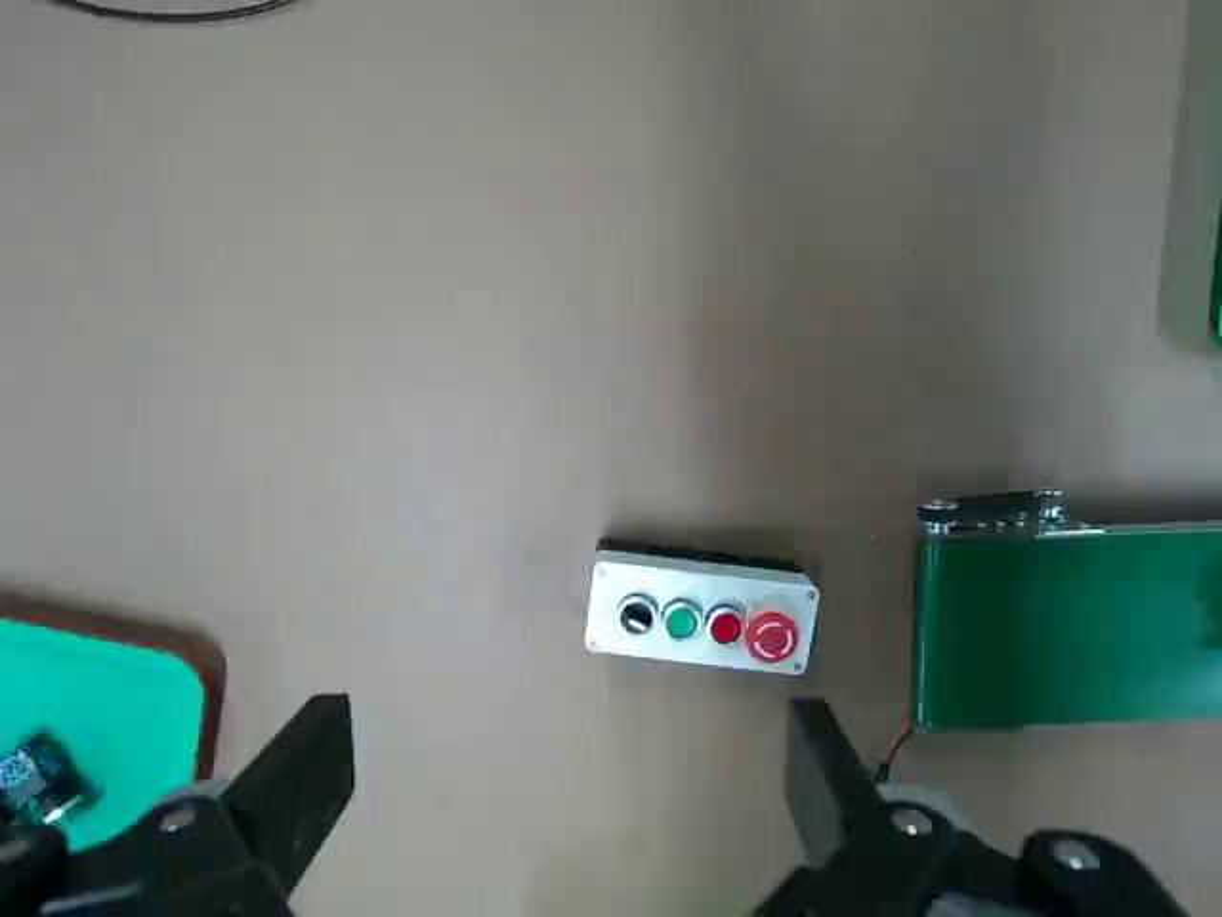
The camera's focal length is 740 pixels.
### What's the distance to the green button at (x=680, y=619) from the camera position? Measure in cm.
54.7

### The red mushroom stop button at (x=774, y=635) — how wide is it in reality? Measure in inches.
1.5

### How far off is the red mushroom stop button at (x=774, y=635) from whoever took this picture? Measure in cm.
53.9

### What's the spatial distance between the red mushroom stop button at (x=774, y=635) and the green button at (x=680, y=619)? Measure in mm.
69

